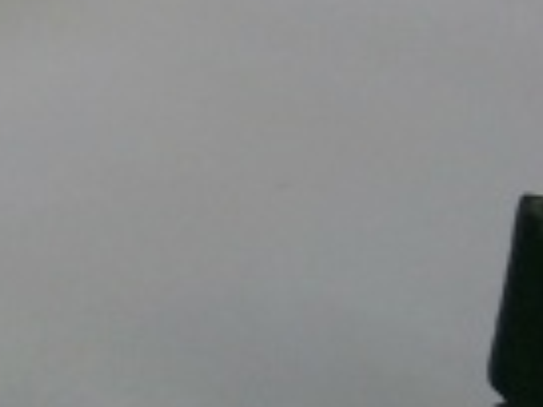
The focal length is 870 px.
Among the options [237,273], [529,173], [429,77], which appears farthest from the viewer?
[429,77]

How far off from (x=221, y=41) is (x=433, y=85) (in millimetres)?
64

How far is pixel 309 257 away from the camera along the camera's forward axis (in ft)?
0.676

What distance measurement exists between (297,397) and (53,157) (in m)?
0.090

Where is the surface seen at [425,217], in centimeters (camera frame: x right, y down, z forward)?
(3.5, 0.3, 22.4)

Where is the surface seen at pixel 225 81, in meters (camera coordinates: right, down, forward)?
(-0.014, -0.036, 0.259)

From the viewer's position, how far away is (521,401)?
0.103 meters

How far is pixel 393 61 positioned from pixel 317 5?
0.129ft

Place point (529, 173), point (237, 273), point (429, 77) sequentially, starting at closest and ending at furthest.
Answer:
point (237, 273) → point (529, 173) → point (429, 77)

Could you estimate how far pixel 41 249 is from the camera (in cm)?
19.4

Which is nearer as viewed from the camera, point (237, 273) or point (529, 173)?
point (237, 273)

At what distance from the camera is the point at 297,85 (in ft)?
0.857

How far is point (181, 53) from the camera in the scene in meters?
0.267

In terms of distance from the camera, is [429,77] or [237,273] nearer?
[237,273]

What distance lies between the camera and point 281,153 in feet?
0.771

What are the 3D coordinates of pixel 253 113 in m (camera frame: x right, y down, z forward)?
(-0.006, -0.025, 0.247)

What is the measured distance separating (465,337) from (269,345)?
0.041m

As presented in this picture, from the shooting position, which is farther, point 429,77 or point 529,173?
point 429,77

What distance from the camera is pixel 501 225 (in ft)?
0.739

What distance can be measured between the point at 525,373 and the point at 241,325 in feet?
0.298

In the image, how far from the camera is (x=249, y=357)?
180 millimetres

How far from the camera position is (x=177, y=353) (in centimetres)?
17.7
